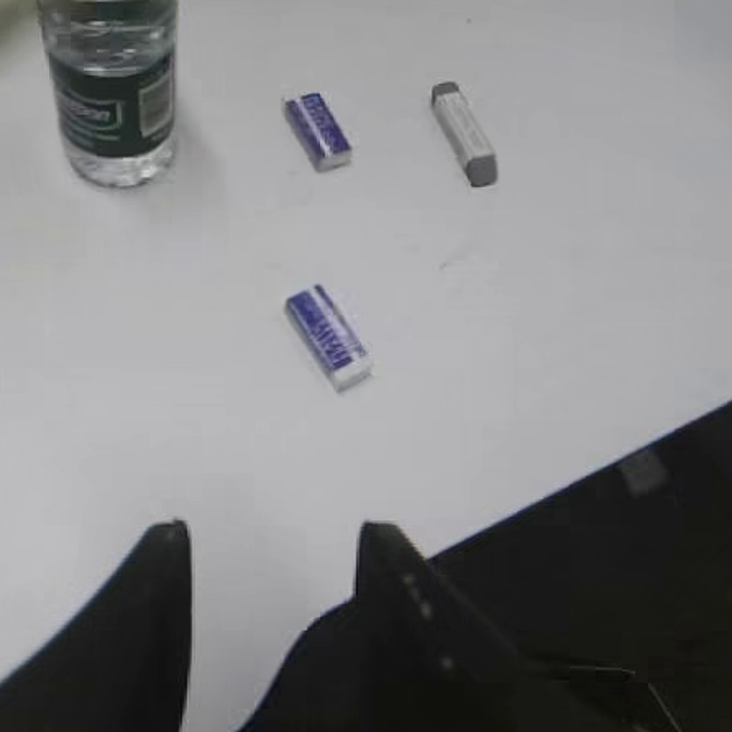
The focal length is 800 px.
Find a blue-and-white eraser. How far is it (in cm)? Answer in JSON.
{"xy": [343, 356], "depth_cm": 37.0}
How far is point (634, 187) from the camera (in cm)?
44.2
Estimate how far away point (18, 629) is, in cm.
31.6
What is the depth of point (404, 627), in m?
0.088
